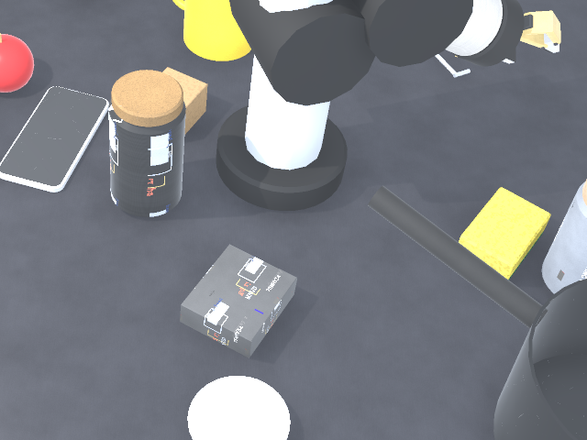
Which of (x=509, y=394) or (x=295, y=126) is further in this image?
(x=295, y=126)

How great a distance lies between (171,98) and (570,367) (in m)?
0.441

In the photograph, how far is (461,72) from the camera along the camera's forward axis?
1.198 metres

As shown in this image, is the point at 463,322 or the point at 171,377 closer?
the point at 171,377

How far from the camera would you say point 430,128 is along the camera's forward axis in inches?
44.57

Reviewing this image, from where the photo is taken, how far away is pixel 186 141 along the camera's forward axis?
107.3 cm

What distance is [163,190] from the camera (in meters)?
0.967

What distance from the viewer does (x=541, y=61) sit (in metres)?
1.238

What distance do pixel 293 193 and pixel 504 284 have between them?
0.836 ft

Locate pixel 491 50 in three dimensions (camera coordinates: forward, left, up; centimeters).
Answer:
(98.9, -19.4, 16.6)

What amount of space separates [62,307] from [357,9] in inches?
14.75

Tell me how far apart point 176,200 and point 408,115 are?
0.302 m

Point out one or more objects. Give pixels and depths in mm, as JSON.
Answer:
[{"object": "jar", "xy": [147, 142], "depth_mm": 912}, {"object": "sponge", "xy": [505, 231], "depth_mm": 997}]

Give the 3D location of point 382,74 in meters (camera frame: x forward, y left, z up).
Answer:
(1.185, -0.105, 0.171)

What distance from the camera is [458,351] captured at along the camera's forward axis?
93.1cm

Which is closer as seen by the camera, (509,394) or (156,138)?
(509,394)

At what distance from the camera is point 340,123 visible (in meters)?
1.120

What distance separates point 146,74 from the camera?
0.928 m
